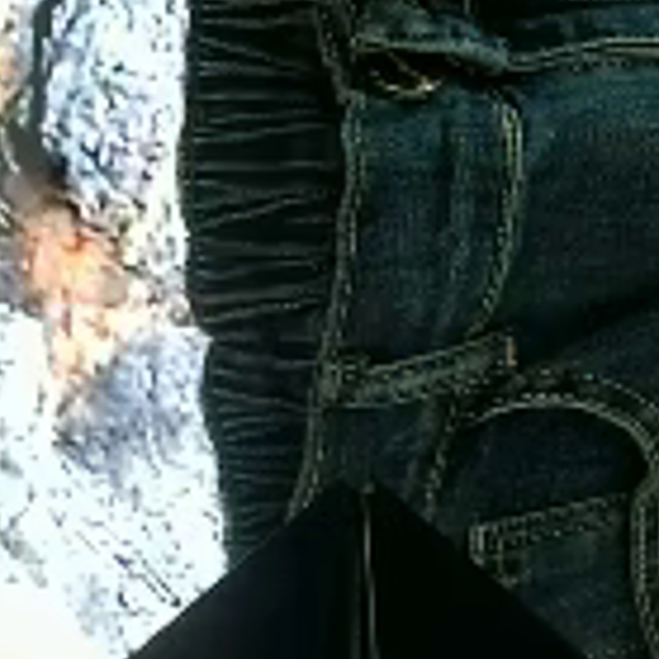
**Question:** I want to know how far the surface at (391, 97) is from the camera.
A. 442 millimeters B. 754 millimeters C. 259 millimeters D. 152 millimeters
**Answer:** C

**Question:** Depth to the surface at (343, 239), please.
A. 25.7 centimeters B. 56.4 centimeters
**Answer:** A

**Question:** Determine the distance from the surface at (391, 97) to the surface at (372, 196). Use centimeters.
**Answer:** 2.3 centimeters.

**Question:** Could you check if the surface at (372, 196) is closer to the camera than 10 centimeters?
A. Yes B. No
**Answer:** B

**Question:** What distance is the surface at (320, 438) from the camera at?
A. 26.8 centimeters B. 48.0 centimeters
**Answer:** A

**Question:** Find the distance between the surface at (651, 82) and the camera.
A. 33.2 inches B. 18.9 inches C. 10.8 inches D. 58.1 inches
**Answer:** C

